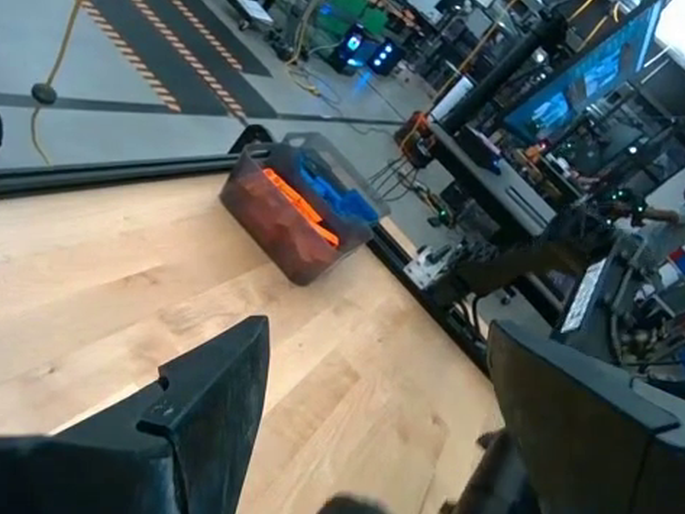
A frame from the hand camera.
distance camera to the spot at <439, 35> (m)	4.87
the spot at <241, 104> camera range (m)	2.97
the spot at <39, 118> z distance from camera (m)	1.69
